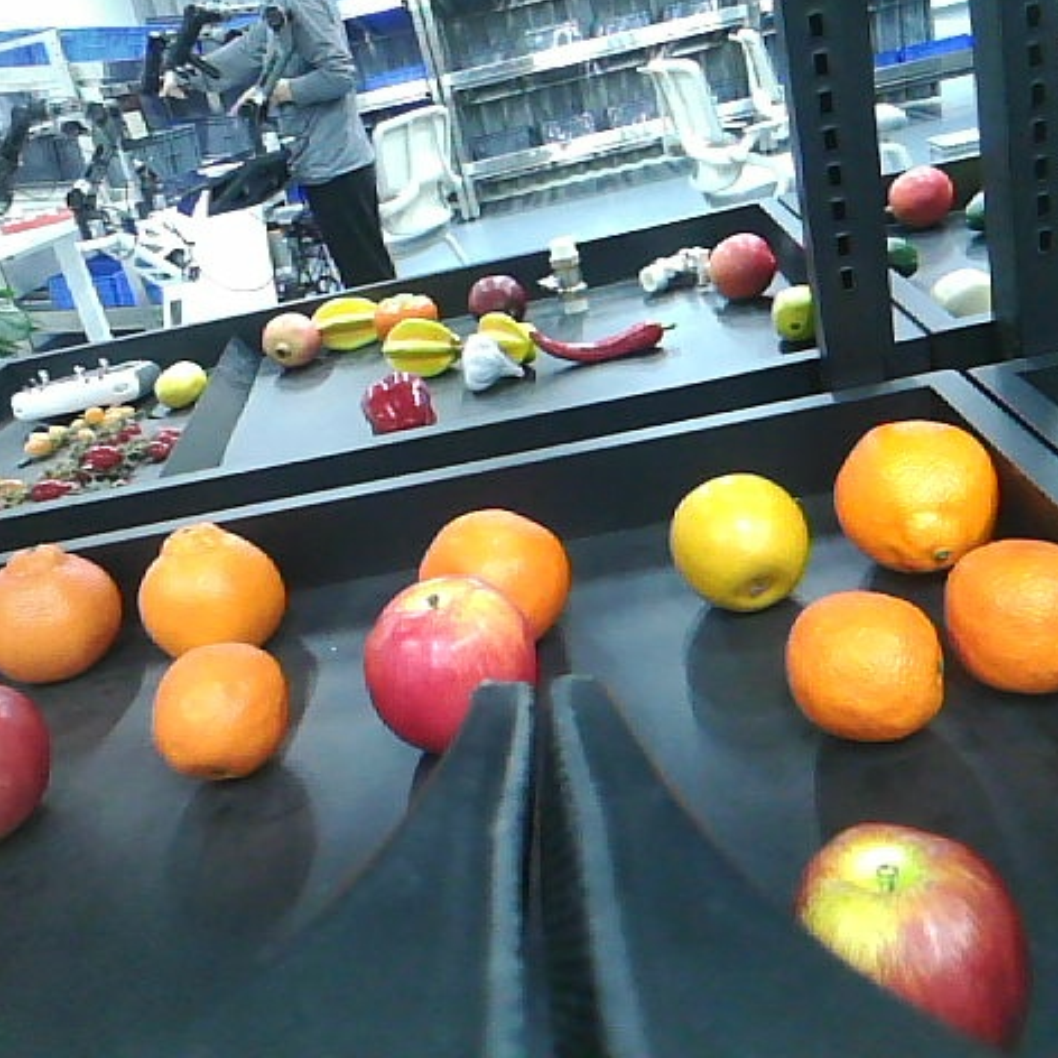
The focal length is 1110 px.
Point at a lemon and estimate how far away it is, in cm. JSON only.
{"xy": [738, 530], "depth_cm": 65.2}
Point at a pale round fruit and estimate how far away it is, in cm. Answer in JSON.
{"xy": [180, 384], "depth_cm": 144.5}
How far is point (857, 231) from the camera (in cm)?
77.8
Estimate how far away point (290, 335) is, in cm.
149.9
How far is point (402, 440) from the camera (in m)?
0.936
